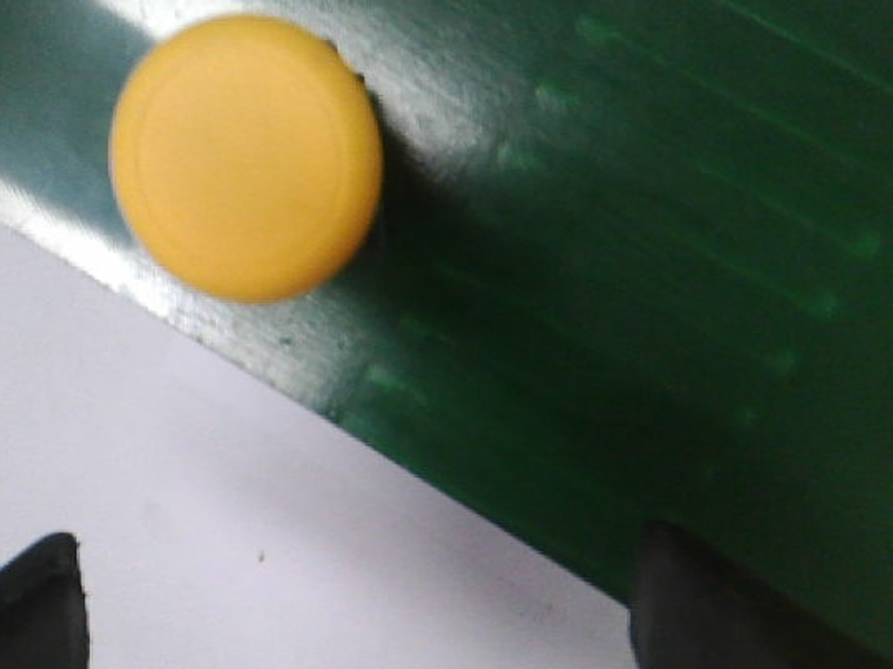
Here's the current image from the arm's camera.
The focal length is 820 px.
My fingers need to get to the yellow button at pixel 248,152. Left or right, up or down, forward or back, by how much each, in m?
0.019 m to the left, 0.058 m up and 0.023 m forward
